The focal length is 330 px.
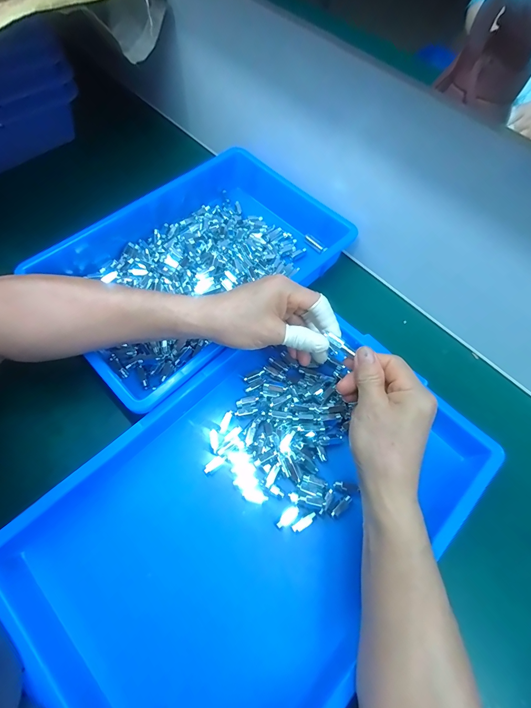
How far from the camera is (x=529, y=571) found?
34.9 centimetres

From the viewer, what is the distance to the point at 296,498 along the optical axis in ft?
1.116

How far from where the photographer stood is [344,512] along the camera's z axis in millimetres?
341

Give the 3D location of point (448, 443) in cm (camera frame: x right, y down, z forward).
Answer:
(21.4, 10.4, 38.8)

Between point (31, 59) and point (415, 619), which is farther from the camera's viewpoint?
point (31, 59)

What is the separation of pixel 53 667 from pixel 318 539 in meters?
0.261

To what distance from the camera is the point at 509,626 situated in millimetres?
328

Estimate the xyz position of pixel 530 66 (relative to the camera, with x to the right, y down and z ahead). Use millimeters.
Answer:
(240, -260, 300)

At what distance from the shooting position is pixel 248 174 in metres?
0.512

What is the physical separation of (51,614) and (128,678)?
9.2 cm

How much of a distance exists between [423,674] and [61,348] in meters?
0.383

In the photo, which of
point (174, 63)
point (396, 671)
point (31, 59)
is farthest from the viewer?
point (174, 63)

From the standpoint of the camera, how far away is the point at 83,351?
0.326 m

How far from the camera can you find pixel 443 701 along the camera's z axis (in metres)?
0.211

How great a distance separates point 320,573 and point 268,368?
21.8cm

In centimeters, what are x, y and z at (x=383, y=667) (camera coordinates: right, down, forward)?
(8.4, 22.2, 23.4)

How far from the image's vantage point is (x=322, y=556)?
327 millimetres

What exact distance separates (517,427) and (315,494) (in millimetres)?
287

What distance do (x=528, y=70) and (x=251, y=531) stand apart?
0.509 m

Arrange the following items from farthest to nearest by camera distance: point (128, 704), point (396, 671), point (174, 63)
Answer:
point (174, 63) > point (128, 704) > point (396, 671)

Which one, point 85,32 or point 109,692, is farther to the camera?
point 85,32

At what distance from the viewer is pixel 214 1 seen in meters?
0.436

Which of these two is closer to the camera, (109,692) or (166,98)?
(109,692)
